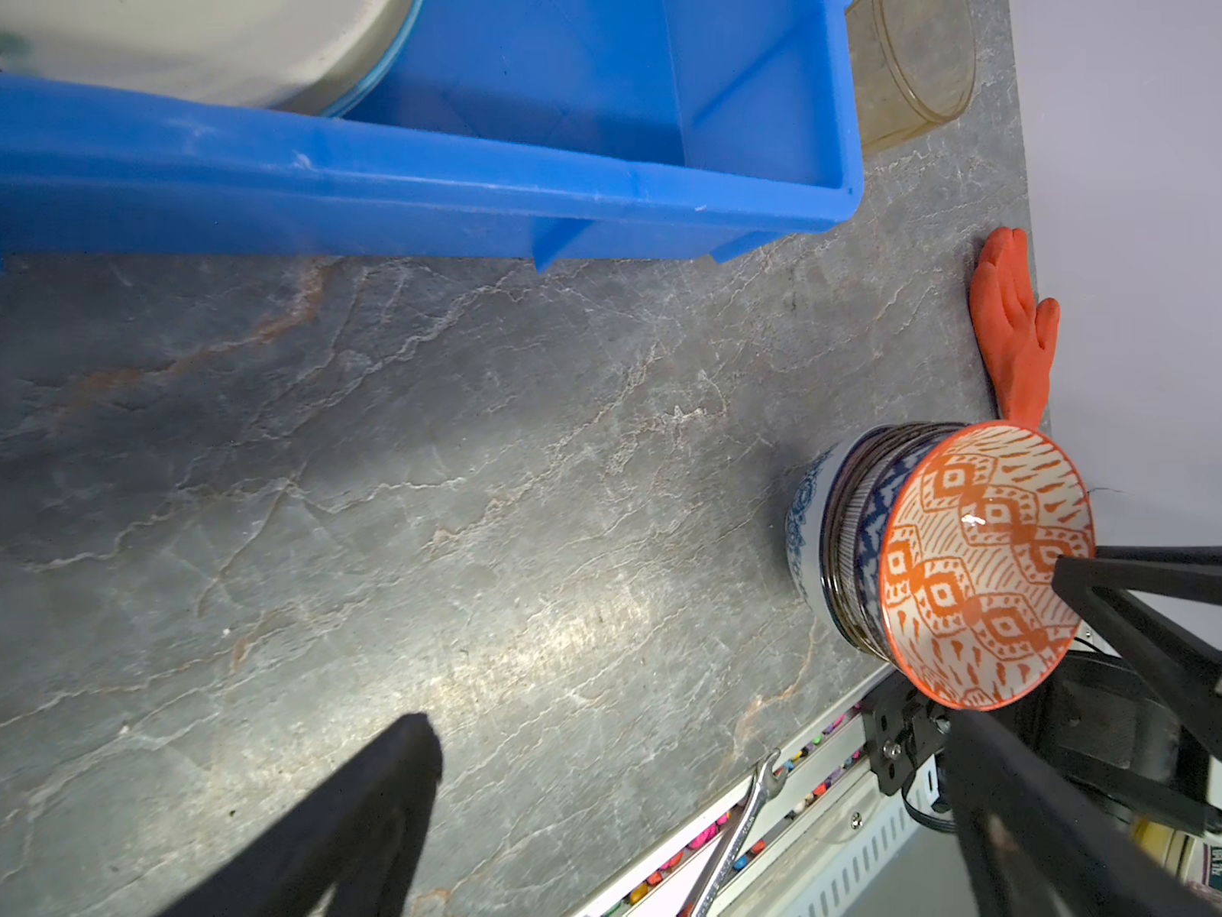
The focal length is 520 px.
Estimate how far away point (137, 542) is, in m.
0.16
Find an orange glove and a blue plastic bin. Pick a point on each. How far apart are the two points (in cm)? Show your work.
Orange glove: pixel (1014, 322), depth ≈ 43.9 cm
Blue plastic bin: pixel (560, 128), depth ≈ 23.2 cm
Difference in the image plane ≈ 33.8 cm
Depth difference = 43.9 − 23.2 = 20.7 cm
Distance = √(difference in the image plane² + depth difference²) = √(33.8² + 20.7²) = 39.6 cm
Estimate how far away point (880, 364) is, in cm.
37.1
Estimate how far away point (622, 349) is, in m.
0.26
